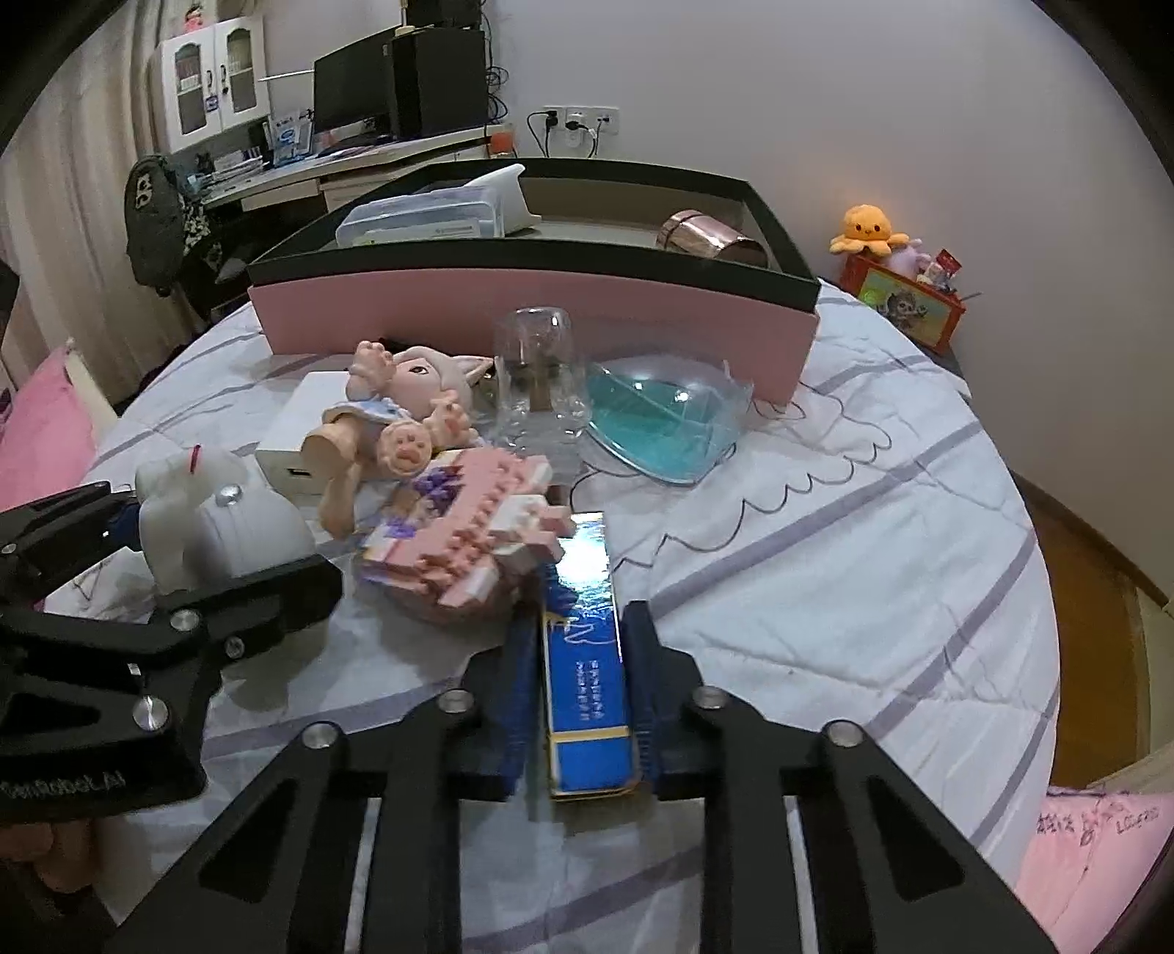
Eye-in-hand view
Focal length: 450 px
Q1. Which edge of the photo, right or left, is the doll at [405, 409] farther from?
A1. Right.

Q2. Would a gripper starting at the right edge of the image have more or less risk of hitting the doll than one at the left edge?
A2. Less.

